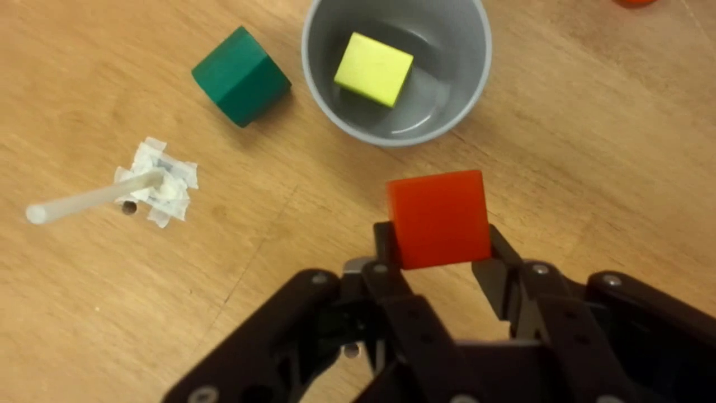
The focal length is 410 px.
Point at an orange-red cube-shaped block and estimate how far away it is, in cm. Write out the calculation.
Pixel: (439, 221)
Opposite edges: (394, 226), (486, 213)
Span in the image = √((486 − 394)² + (226 − 213)²) = 93 px
Actual span ≈ 3.2 cm
Distance from the camera = focal length × actual span ÷ span in the image = 410 × 3.2 ÷ 93 = 14.1 cm
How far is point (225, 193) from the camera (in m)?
0.246
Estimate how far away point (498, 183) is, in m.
0.242
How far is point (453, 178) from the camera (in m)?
0.143
